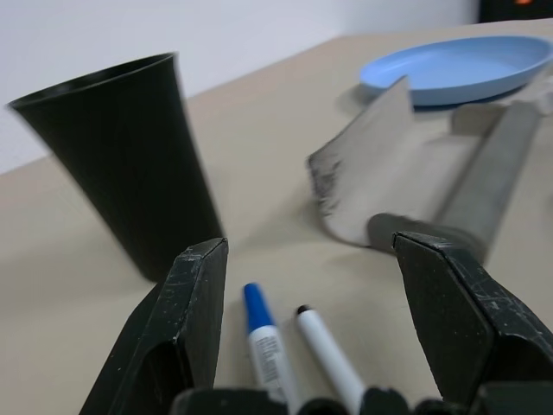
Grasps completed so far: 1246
Is the markers @ (270, 352) more distant from the camera than 6.8 centimetres? (Y/N)

Y

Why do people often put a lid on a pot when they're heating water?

A lid traps heat and steam, so the water boils faster.

The spot at pixel (471, 223): less than 8.5 centimetres from camera? (Y/N)

N

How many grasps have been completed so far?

1246 grasps

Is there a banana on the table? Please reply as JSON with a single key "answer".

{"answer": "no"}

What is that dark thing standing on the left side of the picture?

A black cup

Order the spot at pixel (469, 235) and the spot at pixel (320, 274) by distance to the camera: which is closest?

The spot at pixel (469, 235)

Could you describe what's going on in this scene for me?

A gripper's two dark jaws reach over a beige tabletop, with a pair of markers lying between them. A black cup stands to the left, and a grey and whitish object with a rounded handle-like part lies to the right. A blue plate sits farther back, near a pale wall.

